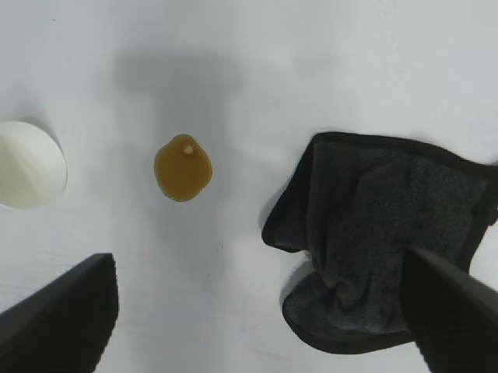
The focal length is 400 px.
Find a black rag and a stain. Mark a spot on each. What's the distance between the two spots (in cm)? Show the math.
Black rag: pixel (381, 234), depth ≈ 21.5 cm
Stain: pixel (183, 166), depth ≈ 27.5 cm
Difference across the image ≈ 12.3 cm
Depth difference = 27.5 - 21.5 = 6.0 cm
Straight-line distance = √(difference across the image² + depth difference²) = √(12.3² + 6.0²) = 13.7 cm
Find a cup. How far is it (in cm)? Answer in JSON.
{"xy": [27, 165], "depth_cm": 32.0}
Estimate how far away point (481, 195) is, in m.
0.221
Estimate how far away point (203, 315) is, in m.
0.273
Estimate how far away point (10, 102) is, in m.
0.328
